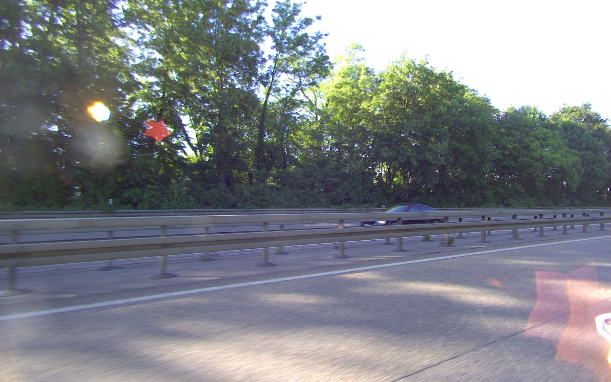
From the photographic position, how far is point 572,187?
48.2m

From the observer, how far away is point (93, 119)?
17284 millimetres

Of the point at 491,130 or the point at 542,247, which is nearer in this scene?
the point at 542,247

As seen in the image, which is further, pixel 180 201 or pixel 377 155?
pixel 377 155

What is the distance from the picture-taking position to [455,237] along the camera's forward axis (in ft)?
38.2

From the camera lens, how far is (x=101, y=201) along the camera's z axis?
19.0m

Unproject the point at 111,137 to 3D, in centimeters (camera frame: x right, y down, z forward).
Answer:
(-1193, -329, 1904)

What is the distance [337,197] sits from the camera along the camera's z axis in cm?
2726

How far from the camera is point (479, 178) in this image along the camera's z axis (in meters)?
35.9

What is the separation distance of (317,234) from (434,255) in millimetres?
2918

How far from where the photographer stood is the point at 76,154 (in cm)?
1842

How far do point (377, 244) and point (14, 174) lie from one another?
20.1 metres

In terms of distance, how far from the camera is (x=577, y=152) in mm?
43972

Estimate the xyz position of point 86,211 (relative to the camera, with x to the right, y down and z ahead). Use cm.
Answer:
(-1150, 89, 1627)

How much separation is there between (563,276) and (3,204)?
68.8ft

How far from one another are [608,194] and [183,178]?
6922 cm

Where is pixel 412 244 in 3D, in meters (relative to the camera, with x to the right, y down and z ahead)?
(3.29, 1.52, 9.82)

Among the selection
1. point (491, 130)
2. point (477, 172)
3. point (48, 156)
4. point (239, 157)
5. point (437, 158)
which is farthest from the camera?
point (491, 130)

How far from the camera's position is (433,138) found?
95.0 feet

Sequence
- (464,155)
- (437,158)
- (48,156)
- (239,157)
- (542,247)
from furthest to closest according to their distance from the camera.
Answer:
(464,155)
(437,158)
(239,157)
(48,156)
(542,247)

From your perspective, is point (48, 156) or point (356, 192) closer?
point (48, 156)

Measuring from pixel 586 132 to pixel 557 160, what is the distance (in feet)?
43.6

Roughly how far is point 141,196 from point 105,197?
2.23 metres
